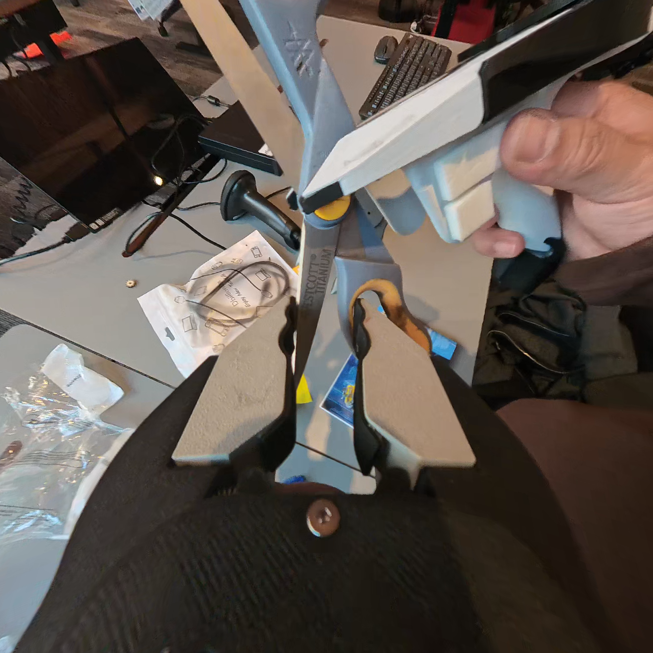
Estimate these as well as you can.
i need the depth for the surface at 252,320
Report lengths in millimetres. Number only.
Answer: 404
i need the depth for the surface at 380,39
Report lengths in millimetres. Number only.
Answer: 837
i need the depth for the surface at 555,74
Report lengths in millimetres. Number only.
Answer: 87
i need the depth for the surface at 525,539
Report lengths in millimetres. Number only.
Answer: 51
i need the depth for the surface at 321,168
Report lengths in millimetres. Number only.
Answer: 97
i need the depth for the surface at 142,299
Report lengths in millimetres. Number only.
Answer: 410
